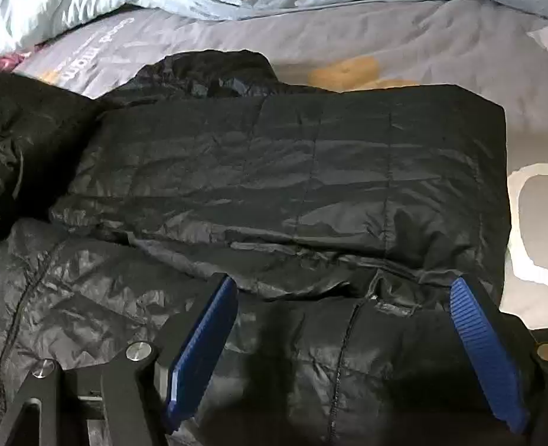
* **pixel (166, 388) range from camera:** 2.9 inches
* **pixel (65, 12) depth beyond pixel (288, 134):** 14.5 inches
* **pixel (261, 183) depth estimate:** 8.6 inches
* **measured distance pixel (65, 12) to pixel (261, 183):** 28.8 inches
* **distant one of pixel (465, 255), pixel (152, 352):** pixel (465, 255)
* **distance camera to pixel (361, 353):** 4.9 inches
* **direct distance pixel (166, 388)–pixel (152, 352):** 0.4 inches
